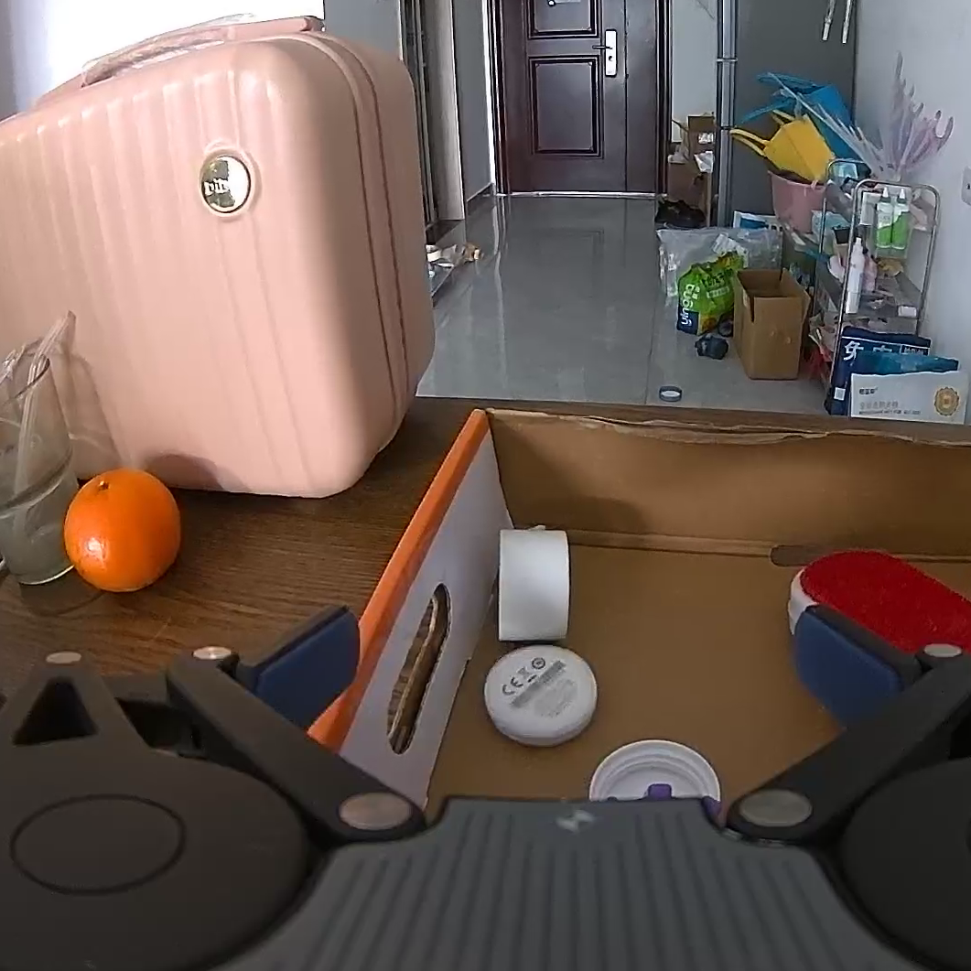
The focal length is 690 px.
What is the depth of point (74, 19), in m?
1.968
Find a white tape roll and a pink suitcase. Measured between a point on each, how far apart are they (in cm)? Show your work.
White tape roll: pixel (534, 558), depth ≈ 25.0 cm
Pink suitcase: pixel (218, 199), depth ≈ 24.8 cm
Offset in the image plane ≈ 20.0 cm
Depth offset = 25.0 − 24.8 = 0.2 cm
Total distance = √(offset in the image plane² + depth offset²) = √(20.0² + 0.2²) = 20.0 cm
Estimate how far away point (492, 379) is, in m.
2.234
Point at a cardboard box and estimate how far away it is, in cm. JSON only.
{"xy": [772, 306], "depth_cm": 199.3}
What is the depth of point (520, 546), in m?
0.253
